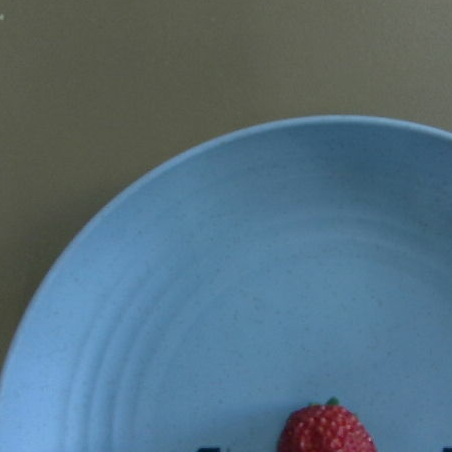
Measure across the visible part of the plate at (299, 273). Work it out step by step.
True size ~ 10.3 cm
Opposite edges: (297, 119), (297, 409)
Size in the image = 409 - 119 = 290 px
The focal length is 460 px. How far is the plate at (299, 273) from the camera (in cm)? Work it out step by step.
Distance from the camera = focal length * true size / size in the image = 460 * 10.3 / 290 = 16.3 cm
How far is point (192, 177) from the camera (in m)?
0.16
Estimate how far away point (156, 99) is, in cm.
18.9
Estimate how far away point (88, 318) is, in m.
0.16
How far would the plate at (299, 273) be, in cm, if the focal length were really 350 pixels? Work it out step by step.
Distance from the camera = focal length * true size / size in the image = 350 * 10.3 / 290 = 12.4 cm
